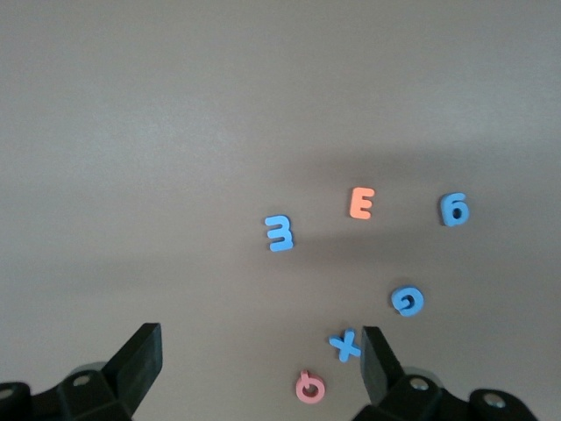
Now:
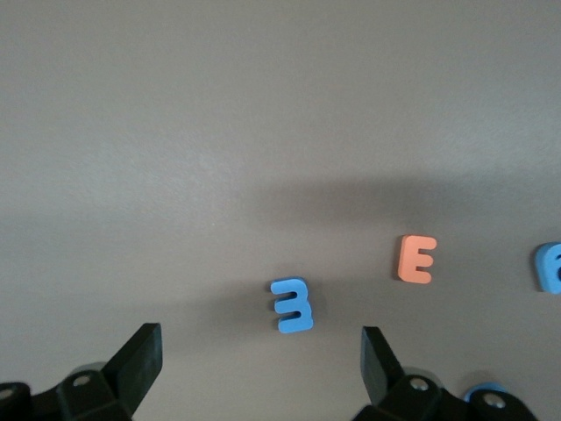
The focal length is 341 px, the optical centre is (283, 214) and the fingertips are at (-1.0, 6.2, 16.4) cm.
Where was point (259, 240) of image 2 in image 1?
[257, 190]
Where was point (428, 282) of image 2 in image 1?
[368, 218]
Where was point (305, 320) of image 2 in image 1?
[288, 242]
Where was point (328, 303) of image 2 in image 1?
[303, 231]
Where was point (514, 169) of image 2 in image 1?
[430, 143]
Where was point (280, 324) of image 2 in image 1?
[271, 246]
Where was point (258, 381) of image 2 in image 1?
[257, 284]
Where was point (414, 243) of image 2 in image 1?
[359, 192]
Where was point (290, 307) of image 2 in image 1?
[278, 234]
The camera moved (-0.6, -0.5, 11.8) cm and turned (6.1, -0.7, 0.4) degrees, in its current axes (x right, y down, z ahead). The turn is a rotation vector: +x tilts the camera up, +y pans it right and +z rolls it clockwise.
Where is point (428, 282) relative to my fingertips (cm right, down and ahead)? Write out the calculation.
In image 1: (368, 218)
Lens distortion: small
Corrected for the turn = (368, 218) rotated by (-6.1, 0.7, -0.4) degrees = (373, 254)
Disparity in x = 373 − 428 = -55 px
Pixels from centre = 373 − 283 = 90 px
Depth = (focal length × move right − pixels from centre × move ahead) / disparity = (341 × (-0.6) − 90 × 11.8) / (-55) = (-204.6 − 1062) / (-55) = -1266.6 / (-55) = 23.0 cm
Right of the camera = (x − centre x) × depth / focal length = (428 − 283) × 23.0 / 341 = 9.8 cm
Down from the camera = (y − centre y) × depth / focal length = (282 − 214) × 23.0 / 341 = 4.6 cm
Offset = (right, down, depth) − fingertips = (9.8, 4.6, 23.0) − (-1.0, 6.2, 16.4) = (10.8, -1.6, 6.6) cm
Between the fingers? no
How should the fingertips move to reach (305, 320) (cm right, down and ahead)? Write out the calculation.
In image 1: (288, 242)
Lens distortion: small
Corrected for the turn = (288, 242) rotated by (-6.1, 0.7, -0.4) degrees = (293, 279)
Disparity in y = 279 − 320 = -41 px
Pixels from centre = 279 − 214 = 65 px
Depth = (focal length × move down − pixels from centre × move ahead) / disparity = (341 × (-0.5) − 65 × 11.8) / (-41) = (-170.5 − 767) / (-41) = -937.5 / (-41) = 22.9 cm
Right of the camera = (x − centre x) × depth / focal length = (305 − 283) × 22.9 / 341 = 1.5 cm
Down from the camera = (y − centre y) × depth / focal length = (320 − 214) × 22.9 / 341 = 7.1 cm
Offset = (right, down, depth) − fingertips = (1.5, 7.1, 22.9) − (-1.0, 6.2, 16.4) = (2.5, 0.9, 6.5) cm
Between the fingers? no
